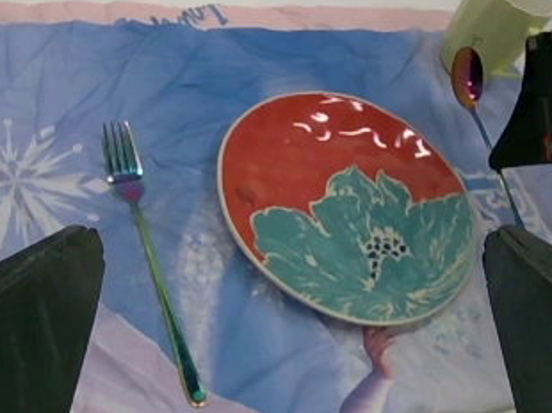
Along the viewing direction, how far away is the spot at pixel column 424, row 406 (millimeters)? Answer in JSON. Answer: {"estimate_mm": 468}
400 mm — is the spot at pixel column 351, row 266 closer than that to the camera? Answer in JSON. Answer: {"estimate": false}
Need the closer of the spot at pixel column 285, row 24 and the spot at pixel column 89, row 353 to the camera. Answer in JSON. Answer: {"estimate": "spot at pixel column 89, row 353"}
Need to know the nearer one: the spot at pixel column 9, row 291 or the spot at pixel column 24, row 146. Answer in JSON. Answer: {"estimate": "spot at pixel column 9, row 291"}
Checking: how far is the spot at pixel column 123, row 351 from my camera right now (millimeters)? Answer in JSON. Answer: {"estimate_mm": 436}
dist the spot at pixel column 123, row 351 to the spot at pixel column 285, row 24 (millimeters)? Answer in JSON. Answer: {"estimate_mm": 365}
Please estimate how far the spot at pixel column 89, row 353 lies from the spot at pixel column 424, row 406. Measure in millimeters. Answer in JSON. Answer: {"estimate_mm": 218}
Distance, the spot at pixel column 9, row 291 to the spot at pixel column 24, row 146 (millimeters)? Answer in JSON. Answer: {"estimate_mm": 410}
